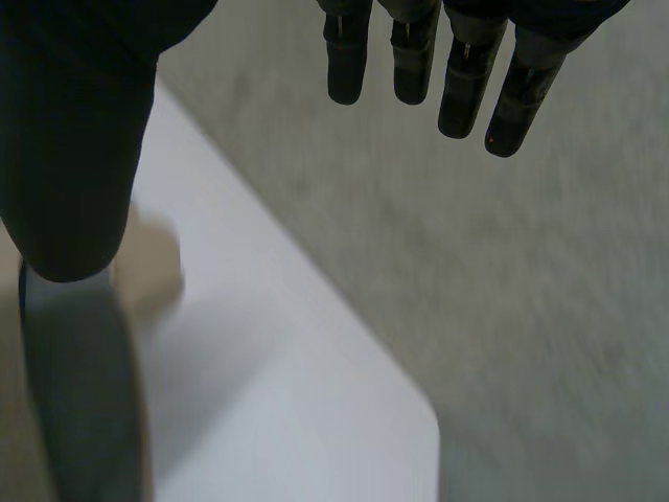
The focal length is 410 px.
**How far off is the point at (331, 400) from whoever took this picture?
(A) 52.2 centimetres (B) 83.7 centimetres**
(A) 52.2 centimetres

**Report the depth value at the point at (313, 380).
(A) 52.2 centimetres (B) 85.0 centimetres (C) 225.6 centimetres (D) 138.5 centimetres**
(A) 52.2 centimetres

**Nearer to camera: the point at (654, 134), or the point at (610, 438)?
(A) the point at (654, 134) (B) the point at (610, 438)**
(A) the point at (654, 134)

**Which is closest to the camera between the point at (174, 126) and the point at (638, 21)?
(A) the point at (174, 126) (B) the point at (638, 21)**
(B) the point at (638, 21)

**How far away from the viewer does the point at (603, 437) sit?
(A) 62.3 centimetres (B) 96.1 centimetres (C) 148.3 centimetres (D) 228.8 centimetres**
(A) 62.3 centimetres

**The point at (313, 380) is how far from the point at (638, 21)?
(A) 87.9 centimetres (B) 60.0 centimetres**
(B) 60.0 centimetres

